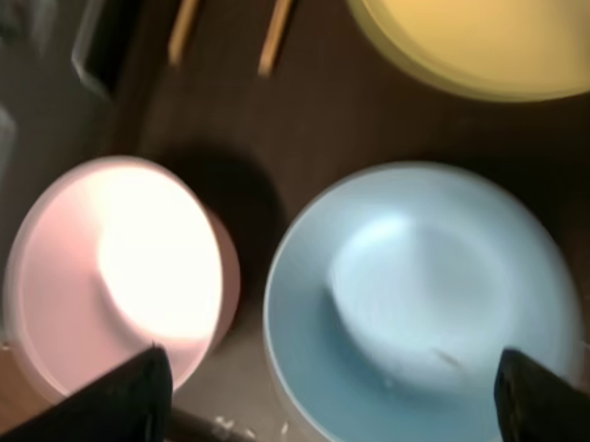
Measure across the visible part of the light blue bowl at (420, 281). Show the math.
Physical size ≈ 14.0 cm
Edges: (313, 425), (522, 206)
Apparent size = √((522 - 313)² + (425 - 206)²) = 303 px
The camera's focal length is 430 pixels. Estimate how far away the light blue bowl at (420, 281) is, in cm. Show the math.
Distance = focal length × physical size / apparent size = 430 × 14.0 / 303 = 19.9 cm
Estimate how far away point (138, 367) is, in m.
0.081
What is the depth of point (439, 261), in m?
0.210
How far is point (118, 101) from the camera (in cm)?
26.3
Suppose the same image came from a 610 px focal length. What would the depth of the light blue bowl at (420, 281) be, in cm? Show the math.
Distance = focal length × physical size / apparent size = 610 × 14.0 / 303 = 28.2 cm
